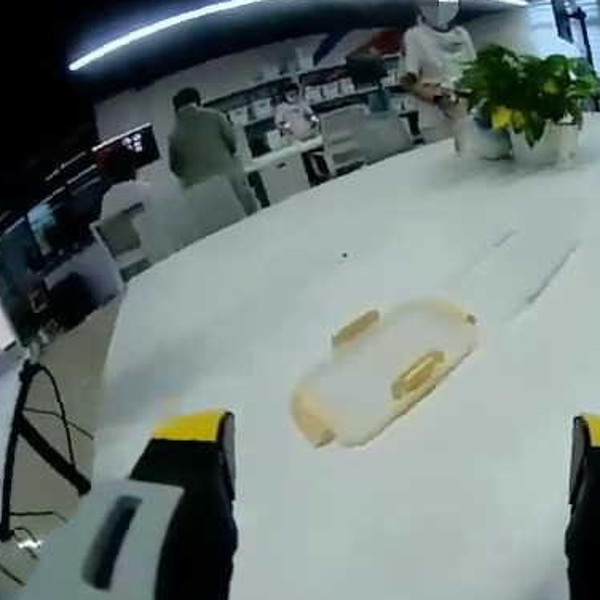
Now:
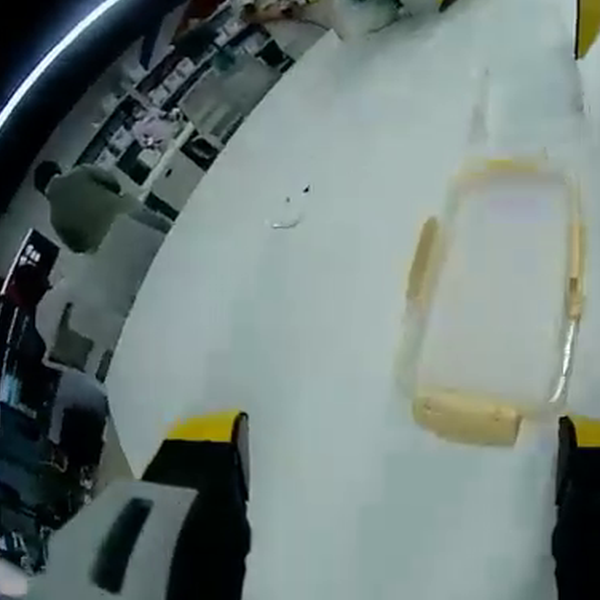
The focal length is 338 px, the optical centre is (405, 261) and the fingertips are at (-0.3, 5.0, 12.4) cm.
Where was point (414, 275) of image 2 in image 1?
[340, 335]
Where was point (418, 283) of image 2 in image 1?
[341, 340]
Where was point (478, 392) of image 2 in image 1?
[329, 412]
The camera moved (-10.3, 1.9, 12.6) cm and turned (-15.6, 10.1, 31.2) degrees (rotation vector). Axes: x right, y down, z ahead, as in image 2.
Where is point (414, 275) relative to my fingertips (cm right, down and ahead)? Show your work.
In image 1: (340, 335)
Lens distortion: small
Without the rotation = (340, 335) rotated by (15.6, -10.1, -31.2) degrees = (306, 286)
Parallax in x = 306 − 414 = -108 px
Pixels from centre = 306 − 405 = -99 px
Depth = (focal length × move right − pixels from centre × move ahead) / parallax = (338 × (-10.3) − (-99) × 12.6) / (-108) = (-3481.4 − (-1247.4)) / (-108) = -2234 / (-108) = 20.7 cm
Right of the camera = (x − centre x) × depth / focal length = (414 − 405) × 20.7 / 338 = 0.6 cm
Down from the camera = (y − centre y) × depth / focal length = (275 − 261) × 20.7 / 338 = 0.9 cm
Offset = (right, down, depth) − fingertips = (0.6, 0.9, 20.7) − (-0.3, 5.0, 12.4) = (0.9, -4.1, 8.3) cm
Between the fingers? no
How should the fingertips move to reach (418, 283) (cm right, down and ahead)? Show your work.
In image 1: (341, 340)
Lens distortion: small
Without the rotation = (341, 340) rotated by (15.6, -10.1, -31.2) degrees = (310, 290)
Parallax in x = 310 − 418 = -108 px
Pixels from centre = 310 − 405 = -95 px
Depth = (focal length × move right − pixels from centre × move ahead) / parallax = (338 × (-10.3) − (-95) × 12.6) / (-108) = (-3481.4 − (-1197)) / (-108) = -2284.4 / (-108) = 21.2 cm
Right of the camera = (x − centre x) × depth / focal length = (418 − 405) × 21.2 / 338 = 0.8 cm
Down from the camera = (y − centre y) × depth / focal length = (283 − 261) × 21.2 / 338 = 1.4 cm
Offset = (right, down, depth) − fingertips = (0.8, 1.4, 21.2) − (-0.3, 5.0, 12.4) = (1.1, -3.6, 8.8) cm
Between the fingers? no
